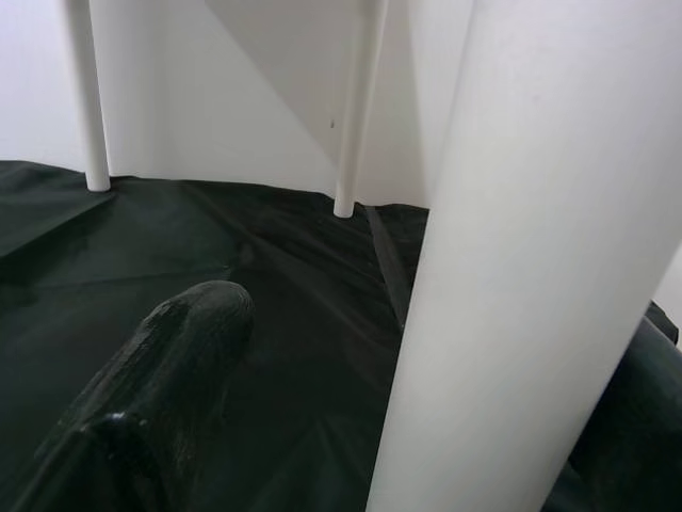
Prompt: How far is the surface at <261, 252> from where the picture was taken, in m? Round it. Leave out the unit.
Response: 0.39

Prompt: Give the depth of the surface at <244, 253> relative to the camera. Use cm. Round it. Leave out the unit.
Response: 38

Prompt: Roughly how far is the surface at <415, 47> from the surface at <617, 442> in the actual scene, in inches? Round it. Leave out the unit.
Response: 22

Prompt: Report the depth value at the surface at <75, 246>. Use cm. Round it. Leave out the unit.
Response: 35

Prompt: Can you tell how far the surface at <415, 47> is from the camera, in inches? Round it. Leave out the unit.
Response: 22

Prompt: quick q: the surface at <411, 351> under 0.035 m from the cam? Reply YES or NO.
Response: NO

